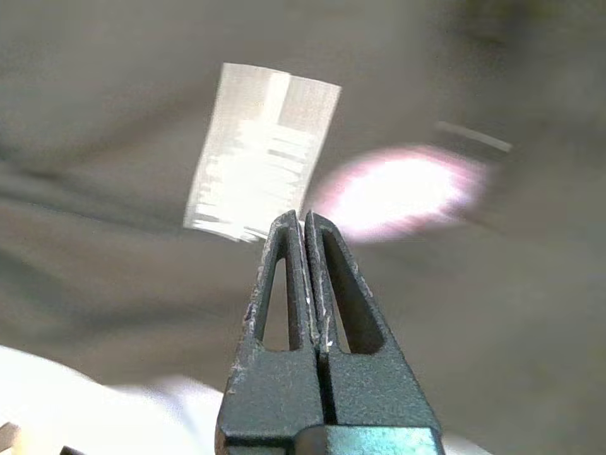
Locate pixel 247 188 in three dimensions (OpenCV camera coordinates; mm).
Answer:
(-29, -20, 206)

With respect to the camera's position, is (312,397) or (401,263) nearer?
(312,397)

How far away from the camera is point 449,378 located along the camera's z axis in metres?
0.209

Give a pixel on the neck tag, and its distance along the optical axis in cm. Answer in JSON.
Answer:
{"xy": [260, 151], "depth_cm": 20.5}

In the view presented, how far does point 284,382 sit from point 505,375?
0.581ft

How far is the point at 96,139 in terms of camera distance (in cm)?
20.2

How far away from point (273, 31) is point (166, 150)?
79mm

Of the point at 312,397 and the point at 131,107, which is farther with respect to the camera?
the point at 131,107

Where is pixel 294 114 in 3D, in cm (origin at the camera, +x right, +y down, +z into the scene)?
(-0.5, -5.6, 20.1)

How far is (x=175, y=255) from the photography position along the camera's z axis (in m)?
0.197

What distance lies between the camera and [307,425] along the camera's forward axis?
2.67 inches

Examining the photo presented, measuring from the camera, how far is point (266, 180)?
0.674ft

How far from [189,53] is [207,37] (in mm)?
12

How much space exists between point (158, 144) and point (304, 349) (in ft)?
0.522

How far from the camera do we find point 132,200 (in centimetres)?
20.5

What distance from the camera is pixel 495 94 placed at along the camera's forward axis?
0.628ft

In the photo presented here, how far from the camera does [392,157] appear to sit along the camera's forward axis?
203 mm
